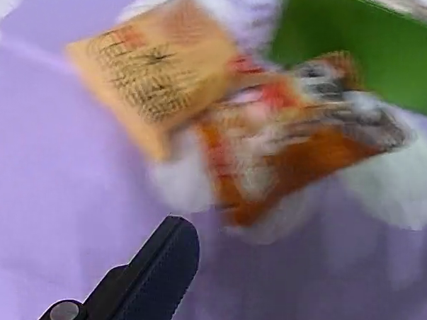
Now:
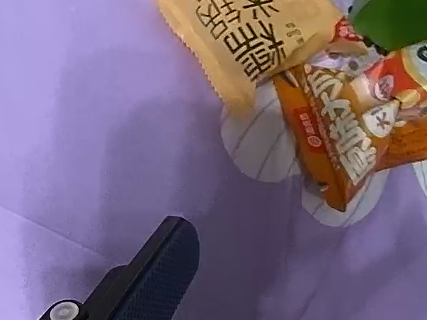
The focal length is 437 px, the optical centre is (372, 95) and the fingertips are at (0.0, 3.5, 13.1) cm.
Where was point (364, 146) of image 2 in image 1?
[262, 166]
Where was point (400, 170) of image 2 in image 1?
[323, 183]
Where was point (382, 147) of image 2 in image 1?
[281, 164]
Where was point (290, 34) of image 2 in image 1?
[188, 80]
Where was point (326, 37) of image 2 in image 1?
[228, 75]
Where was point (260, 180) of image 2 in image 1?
[188, 211]
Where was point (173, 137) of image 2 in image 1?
[112, 187]
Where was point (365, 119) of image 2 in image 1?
[255, 141]
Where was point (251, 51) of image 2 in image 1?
[151, 102]
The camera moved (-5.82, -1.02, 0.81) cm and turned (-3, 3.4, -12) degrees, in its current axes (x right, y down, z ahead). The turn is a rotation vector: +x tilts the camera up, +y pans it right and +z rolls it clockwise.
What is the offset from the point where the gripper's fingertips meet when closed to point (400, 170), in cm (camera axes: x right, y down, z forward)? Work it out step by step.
Match in image 1: (323, 183)
Lens distortion: small
With the camera's turn undone = (323, 183) rotated by (3, -3.4, 12) degrees = (282, 146)
Disparity in x = 282 − 400 = -118 px
Pixels from centre = 282 − 372 = -90 px
Depth = (focal length × move right − pixels from centre × move ahead) / disparity = (437 × (-5.82) − (-90) × 0.81) / (-118) = (-2543.34 − (-72.9)) / (-118) = -2470.44 / (-118) = 20.9 cm
Right of the camera = (x − centre x) × depth / focal length = (400 − 372) × 20.9 / 437 = 1.3 cm
Down from the camera = (y − centre y) × depth / focal length = (170 − 95) × 20.9 / 437 = 3.6 cm
From the fingertips = (right, down, depth) − fingertips = (1.3, 3.6, 20.9) − (0.0, 3.5, 13.1) = (1.3, 0.1, 7.8) cm
Between the fingers? no
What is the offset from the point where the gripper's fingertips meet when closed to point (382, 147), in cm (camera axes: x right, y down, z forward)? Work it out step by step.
Match in image 1: (281, 164)
Lens distortion: small
With the camera's turn undone = (281, 164) rotated by (3, -3.4, 12) degrees = (244, 118)
Disparity in x = 244 − 382 = -138 px
Pixels from centre = 244 − 372 = -128 px
Depth = (focal length × move right − pixels from centre × move ahead) / disparity = (437 × (-5.82) − (-128) × 0.81) / (-138) = (-2543.34 − (-103.68)) / (-138) = -2439.66 / (-138) = 17.7 cm
Right of the camera = (x − centre x) × depth / focal length = (382 − 372) × 17.7 / 437 = 0.4 cm
Down from the camera = (y − centre y) × depth / focal length = (147 − 95) × 17.7 / 437 = 2.1 cm
From the fingertips = (right, down, depth) − fingertips = (0.4, 2.1, 17.7) − (0.0, 3.5, 13.1) = (0.4, -1.4, 4.6) cm
Between the fingers? no
